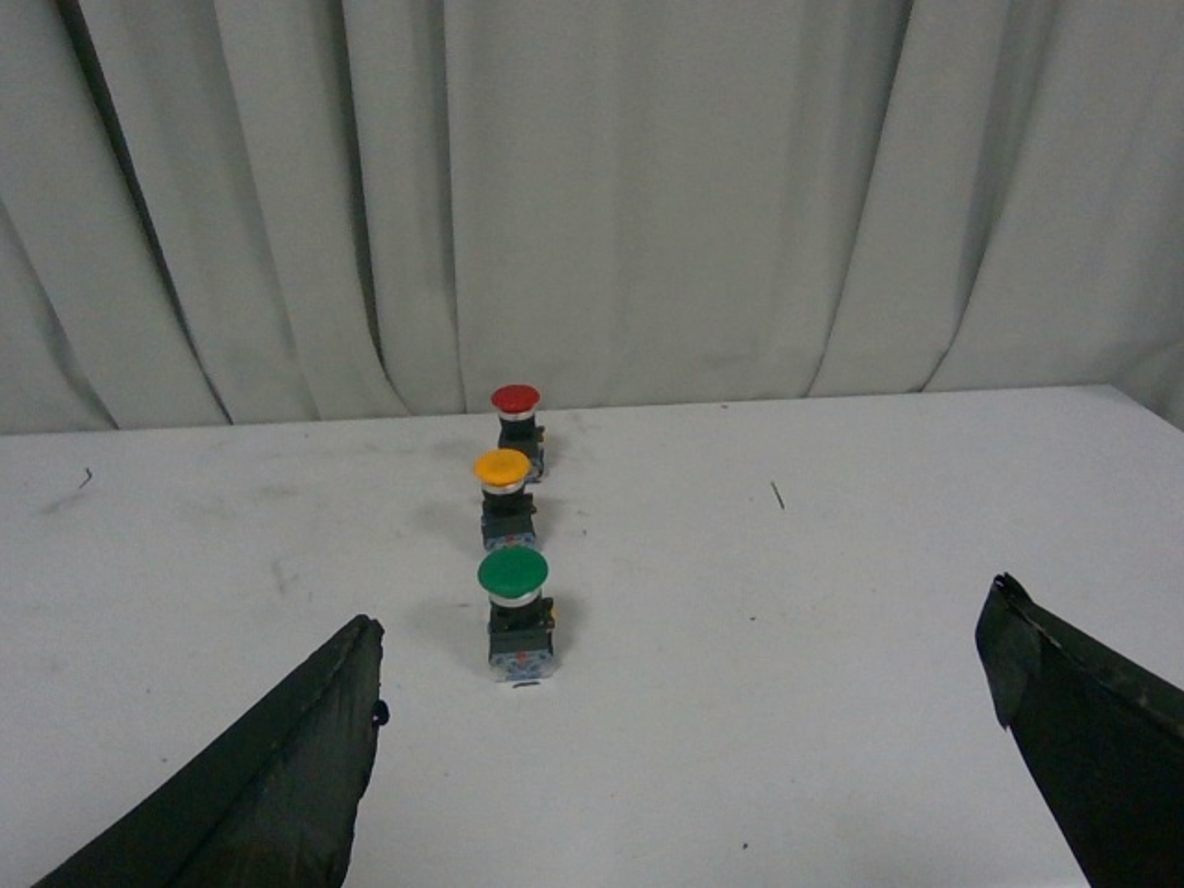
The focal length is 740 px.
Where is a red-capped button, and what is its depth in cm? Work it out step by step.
Pixel: (511, 398)
Edge pixels: (491, 399), (539, 399)
Size in pixels = 539 - 491 = 48 px
Actual size ~ 3.8 cm
Distance from the camera = focal length * actual size / size in pixels = 740 * 3.8 / 48 = 58.6 cm
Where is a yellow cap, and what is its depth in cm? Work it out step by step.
Pixel: (504, 467)
Edge pixels: (474, 468), (530, 468)
Size in pixels = 530 - 474 = 56 px
Actual size ~ 3.7 cm
Distance from the camera = focal length * actual size / size in pixels = 740 * 3.7 / 56 = 48.9 cm
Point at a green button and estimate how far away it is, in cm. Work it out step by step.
Pixel: (511, 572)
Edge pixels: (480, 572), (546, 572)
Size in pixels = 546 - 480 = 66 px
Actual size ~ 3.6 cm
Distance from the camera = focal length * actual size / size in pixels = 740 * 3.6 / 66 = 40.4 cm
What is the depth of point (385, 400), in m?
0.699
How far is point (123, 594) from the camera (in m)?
0.506
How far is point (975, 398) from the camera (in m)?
0.715
